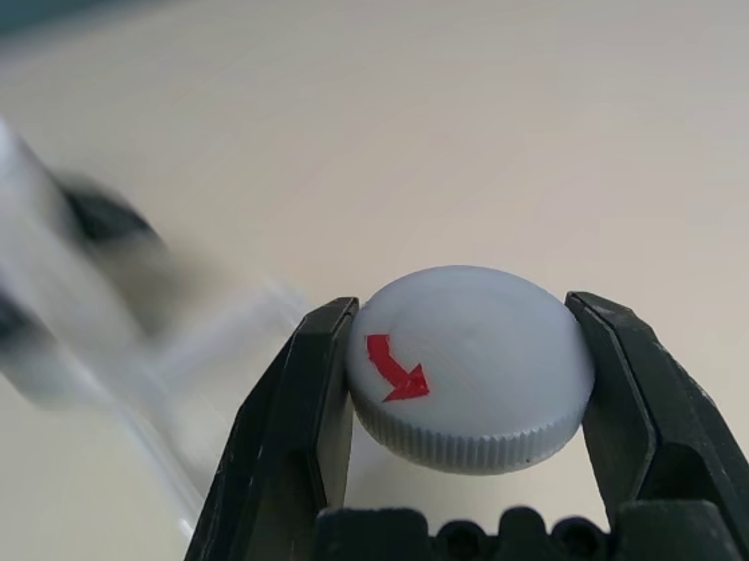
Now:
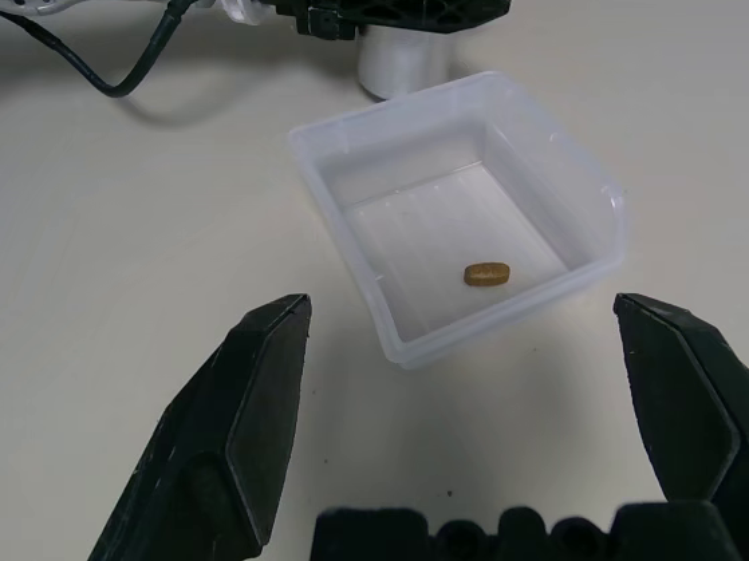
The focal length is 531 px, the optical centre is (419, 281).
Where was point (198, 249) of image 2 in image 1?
[59, 502]
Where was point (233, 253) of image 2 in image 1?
[94, 496]
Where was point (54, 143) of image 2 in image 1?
out of view
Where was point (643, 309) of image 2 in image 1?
on the gripper
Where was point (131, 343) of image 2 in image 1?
out of view
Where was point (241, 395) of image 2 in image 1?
on the gripper
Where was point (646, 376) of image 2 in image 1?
on the gripper
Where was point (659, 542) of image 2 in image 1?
on the gripper
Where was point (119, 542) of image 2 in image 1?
on the gripper
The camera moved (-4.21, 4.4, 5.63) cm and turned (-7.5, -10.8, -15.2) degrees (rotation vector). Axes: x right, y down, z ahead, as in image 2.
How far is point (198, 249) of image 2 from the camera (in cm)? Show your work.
In image 1: (59, 502)
Lens distortion: small
With the camera's turn undone = (59, 502) rotated by (7.5, 10.8, 15.2) degrees = (168, 332)
Parallax in y = 332 − 249 = 83 px
Pixels from centre = 332 − 281 = 51 px
Depth = (focal length × move down − pixels from centre × move ahead) / parallax = (531 × 4.4 − 51 × 5.63) / 83 = (2336.4 − 287.13) / 83 = 2049.27 / 83 = 24.7 cm
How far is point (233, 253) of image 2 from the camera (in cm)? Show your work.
In image 1: (94, 496)
Lens distortion: small
With the camera's turn undone = (94, 496) rotated by (7.5, 10.8, 15.2) degrees = (196, 336)
Parallax in y = 336 − 253 = 83 px
Pixels from centre = 336 − 281 = 55 px
Depth = (focal length × move down − pixels from centre × move ahead) / parallax = (531 × 4.4 − 55 × 5.63) / 83 = (2336.4 − 309.65) / 83 = 2026.75 / 83 = 24.4 cm
